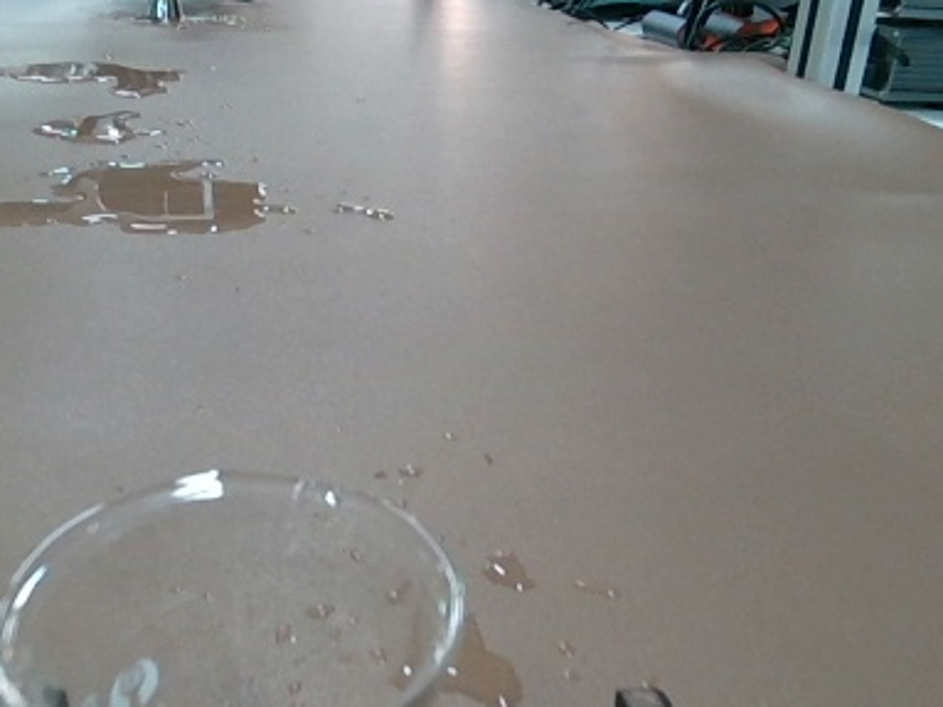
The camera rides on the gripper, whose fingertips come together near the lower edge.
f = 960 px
How far must the end effector travel sideways and vertically to aim directly at the cup at (217, 654)? Reply in plain English.
2 centimetres left and 1 centimetre up in the gripper's own frame.
